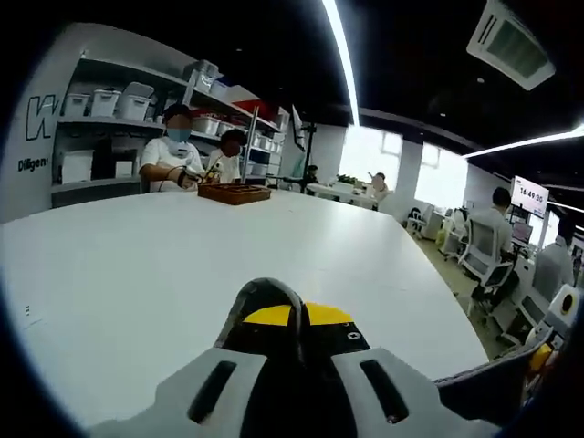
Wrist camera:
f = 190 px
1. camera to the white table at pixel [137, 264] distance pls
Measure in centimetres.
It's 24.7 centimetres away.
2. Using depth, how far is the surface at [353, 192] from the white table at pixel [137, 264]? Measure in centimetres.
The distance is about 296.2 centimetres.
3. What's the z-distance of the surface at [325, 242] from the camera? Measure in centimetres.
55.2 centimetres.
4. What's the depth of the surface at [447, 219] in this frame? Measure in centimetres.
About 333.3 centimetres.
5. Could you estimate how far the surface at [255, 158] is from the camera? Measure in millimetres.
About 4197 millimetres from the camera.
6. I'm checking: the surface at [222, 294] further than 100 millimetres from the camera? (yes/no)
Yes.
